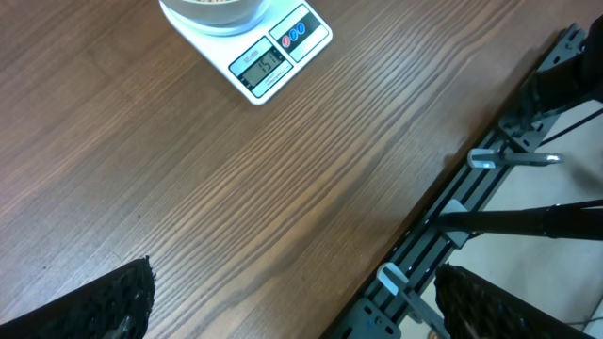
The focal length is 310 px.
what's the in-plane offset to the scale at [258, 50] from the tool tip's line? 2.2 inches left and 1.5 inches up, roughly.
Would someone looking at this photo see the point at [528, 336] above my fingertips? No.
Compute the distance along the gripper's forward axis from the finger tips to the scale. Something like 13.6 inches.
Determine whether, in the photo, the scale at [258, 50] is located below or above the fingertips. In the photo, the scale at [258, 50] is above the fingertips.
